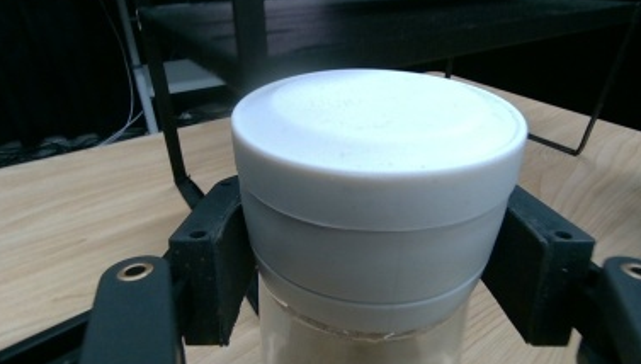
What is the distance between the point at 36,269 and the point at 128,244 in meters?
0.052

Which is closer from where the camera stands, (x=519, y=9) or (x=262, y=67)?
(x=262, y=67)

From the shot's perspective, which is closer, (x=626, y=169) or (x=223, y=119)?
(x=626, y=169)

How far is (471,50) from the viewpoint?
189 millimetres

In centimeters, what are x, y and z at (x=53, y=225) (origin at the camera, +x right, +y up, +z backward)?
(-19.3, -3.1, -26.8)

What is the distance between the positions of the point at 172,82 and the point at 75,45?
1.501ft

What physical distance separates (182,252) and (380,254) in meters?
0.037

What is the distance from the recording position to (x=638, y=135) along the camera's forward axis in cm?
39.3

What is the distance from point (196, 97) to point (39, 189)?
5.270 feet

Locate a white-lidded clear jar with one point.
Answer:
[378, 221]

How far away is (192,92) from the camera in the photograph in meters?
1.780

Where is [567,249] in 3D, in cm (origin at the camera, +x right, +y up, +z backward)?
(4.6, -1.2, -6.7)

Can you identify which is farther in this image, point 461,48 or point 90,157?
point 90,157

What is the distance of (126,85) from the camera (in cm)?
165.1

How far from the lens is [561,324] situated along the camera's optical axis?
0.072 meters

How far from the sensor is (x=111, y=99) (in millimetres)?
1649

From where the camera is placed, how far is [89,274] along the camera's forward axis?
23.0cm

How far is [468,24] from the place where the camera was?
0.629ft
